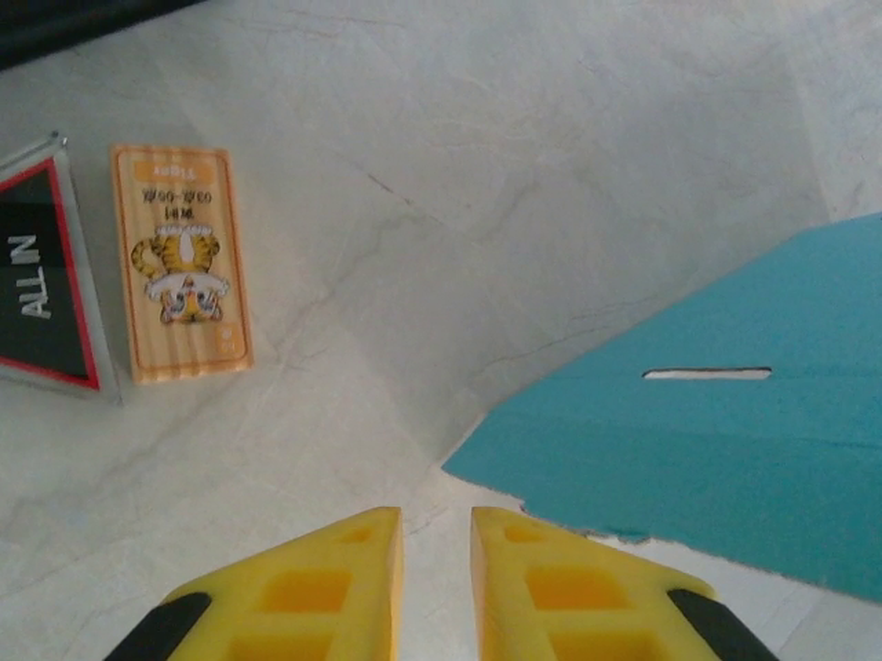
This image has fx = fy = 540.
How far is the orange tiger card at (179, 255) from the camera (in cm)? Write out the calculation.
Physical size ≈ 5.9 cm
Edges: (168, 147), (193, 374)
Size in the image = √((193 - 168)² + (374 - 147)²) = 228 px
Distance from the camera = focal length · physical size / size in the image = 540 · 5.9 / 228 = 14.0 cm
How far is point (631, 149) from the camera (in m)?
0.25
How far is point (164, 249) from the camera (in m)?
0.14
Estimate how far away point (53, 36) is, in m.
0.14
